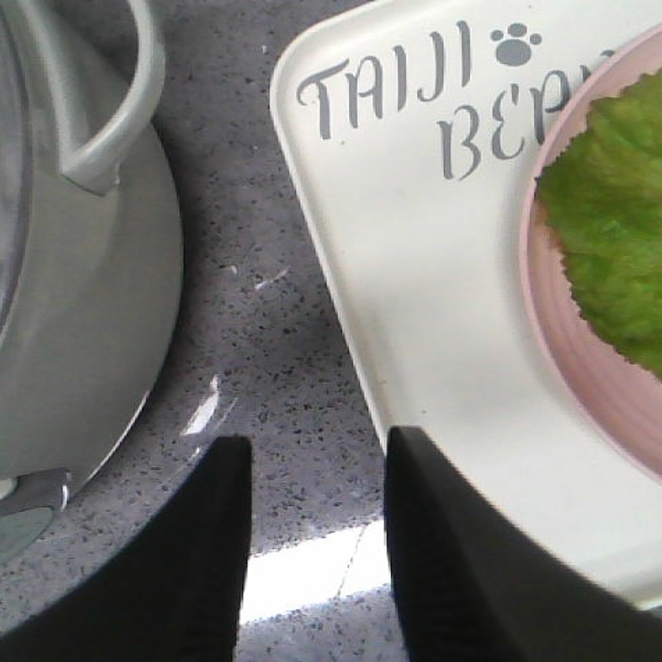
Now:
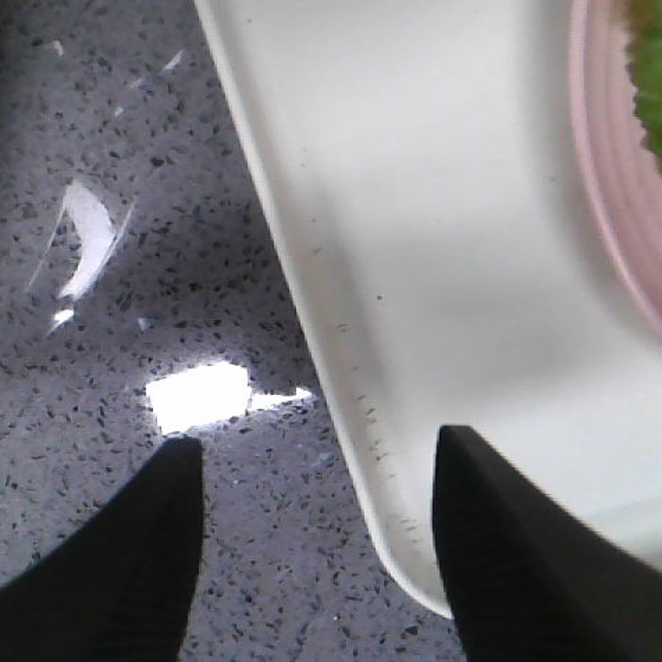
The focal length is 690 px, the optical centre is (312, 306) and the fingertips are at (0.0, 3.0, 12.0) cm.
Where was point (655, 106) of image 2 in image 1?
[583, 293]
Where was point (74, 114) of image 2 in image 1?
[239, 305]
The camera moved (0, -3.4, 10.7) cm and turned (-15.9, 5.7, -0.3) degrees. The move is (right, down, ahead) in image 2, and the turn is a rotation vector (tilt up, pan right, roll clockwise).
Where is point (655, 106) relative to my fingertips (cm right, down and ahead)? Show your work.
Match in image 1: (583, 293)
Lens distortion: small
With the camera's turn undone = (583, 293) rotated by (15.9, -5.7, 0.3) degrees = (517, 100)
Disparity in x = 517 − 655 = -138 px
Pixels from centre = 517 − 312 = 205 px
Depth = (focal length × move right − pixels from centre × move ahead) ÷ disparity = (690 × 0 − 205 × 10.7) ÷ (-138) = (0 − 2193.5) ÷ (-138) = -2193.5 ÷ (-138) = 15.9 cm
Right of the camera = (x − centre x) × depth ÷ focal length = (655 − 312) × 15.9 ÷ 690 = 7.9 cm
Down from the camera = (y − centre y) × depth ÷ focal length = (106 − 306) × 15.9 ÷ 690 = -4.6 cm
From the fingertips = (right, down, depth) − fingertips = (7.9, -4.6, 15.9) − (0.0, 3.0, 12.0) = (7.9, -7.6, 3.9) cm
Is that point where the fingertips would close? no
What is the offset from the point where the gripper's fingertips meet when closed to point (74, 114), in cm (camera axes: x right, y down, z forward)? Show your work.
Match in image 1: (239, 305)
Lens distortion: small
With the camera's turn undone = (239, 305) rotated by (15.9, -5.7, 0.3) degrees = (164, 106)
Disparity in x = 164 − 74 = 90 px
Pixels from centre = 164 − 312 = -148 px
Depth = (focal length × move right − pixels from centre × move ahead) ÷ disparity = (690 × 0 − (-148) × 10.7) ÷ 90 = (0 − (-1583.6)) ÷ 90 = 1583.6 ÷ 90 = 17.6 cm
Right of the camera = (x − centre x) × depth ÷ focal length = (74 − 312) × 17.6 ÷ 690 = -6.1 cm
Down from the camera = (y − centre y) × depth ÷ focal length = (114 − 306) × 17.6 ÷ 690 = -4.9 cm
From the fingertips = (right, down, depth) − fingertips = (-6.1, -4.9, 17.6) − (0.0, 3.0, 12.0) = (-6.1, -7.9, 5.6) cm
Is that point where the fingertips would close? no
